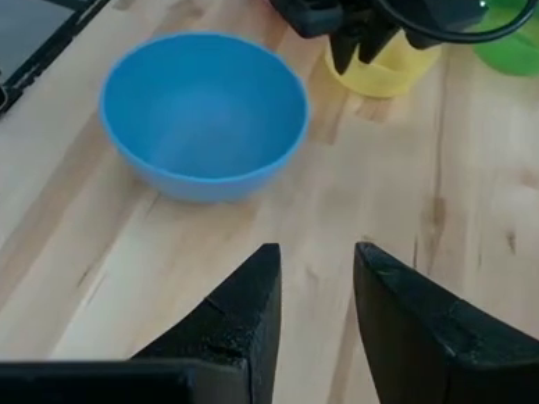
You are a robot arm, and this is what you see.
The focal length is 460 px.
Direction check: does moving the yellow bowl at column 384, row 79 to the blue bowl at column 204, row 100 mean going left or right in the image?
Left.
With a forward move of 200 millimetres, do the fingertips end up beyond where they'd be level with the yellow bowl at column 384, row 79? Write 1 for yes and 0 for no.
0
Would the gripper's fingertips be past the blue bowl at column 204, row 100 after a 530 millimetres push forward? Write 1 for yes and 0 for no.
1
